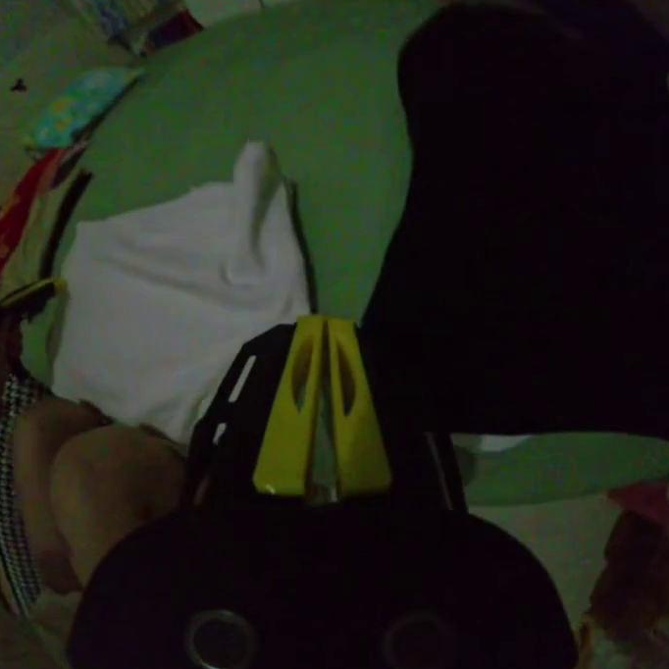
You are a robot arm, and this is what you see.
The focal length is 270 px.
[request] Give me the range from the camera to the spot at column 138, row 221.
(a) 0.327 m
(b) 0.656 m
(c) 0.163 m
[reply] a
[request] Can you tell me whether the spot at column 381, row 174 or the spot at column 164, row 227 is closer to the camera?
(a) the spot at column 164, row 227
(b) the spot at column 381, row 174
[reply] b
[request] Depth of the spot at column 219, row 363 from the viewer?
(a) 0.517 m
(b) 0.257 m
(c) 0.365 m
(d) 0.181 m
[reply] b
